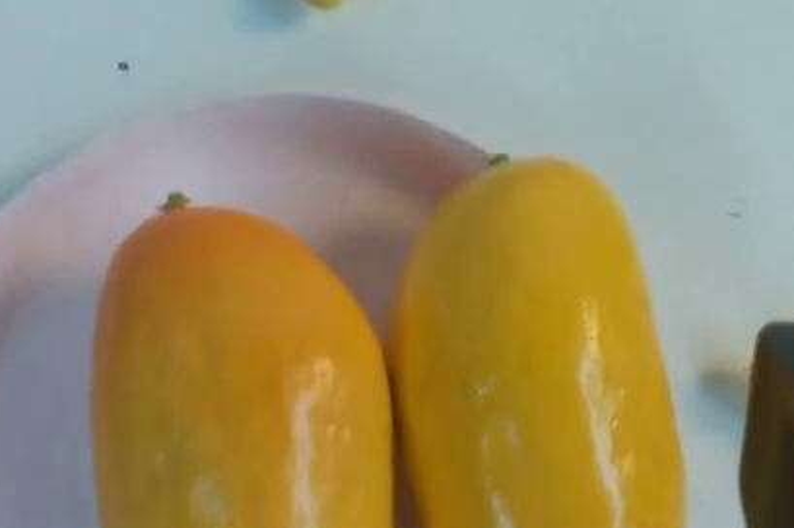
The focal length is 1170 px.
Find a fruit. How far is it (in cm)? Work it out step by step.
Pixel: (525, 348)
Edge pixels: (400, 418), (665, 376)
Size in the image = sqrt((665 - 400)**2 + (418 - 376)**2) = 268 px
True size ~ 5.7 cm
Depth = focal length * true size / size in the image = 1170 * 5.7 / 268 = 24.9 cm
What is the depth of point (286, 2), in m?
0.34
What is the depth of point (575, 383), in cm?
23.2
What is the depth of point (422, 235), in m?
0.27
